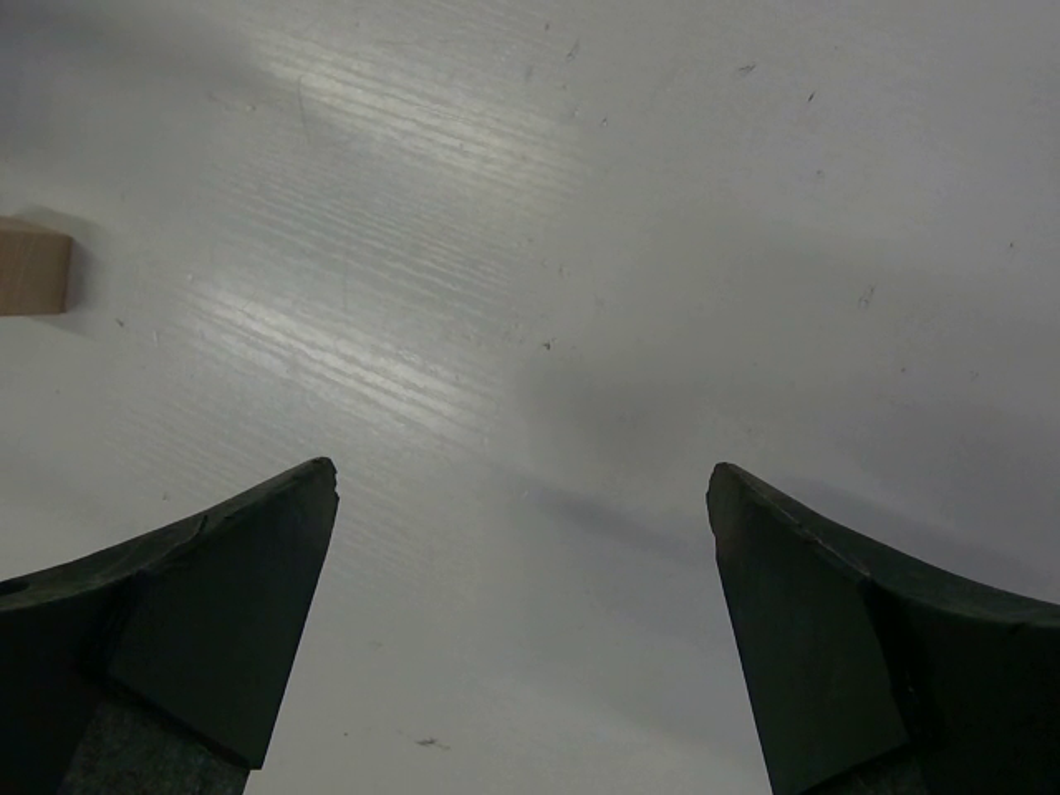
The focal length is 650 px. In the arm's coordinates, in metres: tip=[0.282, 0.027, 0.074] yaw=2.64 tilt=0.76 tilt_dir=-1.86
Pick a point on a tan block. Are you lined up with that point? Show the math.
Tan block: pixel (35, 252)
Going straight down, the gripper lands at: (569, 424)
Error right in the image ≈ -0.188 m
Error up in the image ≈ 0.059 m
Image right, in the arm's axes = (cos(yaw), sin(yaw)) = (cos(2.64), sin(2.64)) = (-0.877, 0.481)
Image up, in the arm's axes = (-sin(yaw), cos(yaw)) = (-0.481, -0.877)
Move = error right * image right + error up * image up = -0.188 * (-0.877, 0.481) + 0.059 * (-0.481, -0.877) = (0.136, -0.142) m
New position = tip + move = (0.282, 0.027) + (0.136, -0.142) = (0.418, -0.115) m
Length of the move = sqrt(0.136^2 + (-0.142)^2) = 0.197 m
Lined up (within 0.02 m)? 0.197 >= 0.02, so no
